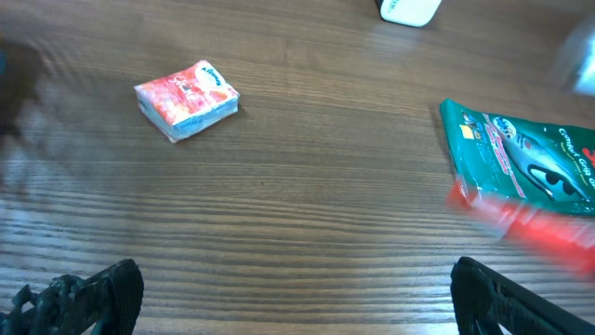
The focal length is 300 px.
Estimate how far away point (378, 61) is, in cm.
40.0
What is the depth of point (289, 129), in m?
0.300
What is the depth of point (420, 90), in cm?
39.0
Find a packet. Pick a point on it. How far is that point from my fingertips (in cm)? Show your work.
Where the fingertips would meet: pixel (295, 275), depth: about 9.5 cm
Packet: pixel (187, 99), depth: about 25.2 cm
Ahead = object depth - fingertip depth = 25.2 - 9.5 = 15.7 cm
Right of the fingertips: about -9.2 cm
Down from the fingertips: about -9.1 cm
Total distance = sqrt(ahead^2 + right^2 + down^2) = sqrt(15.7^2 + (-9.2)^2 + (-9.1)^2) = 20.3 cm
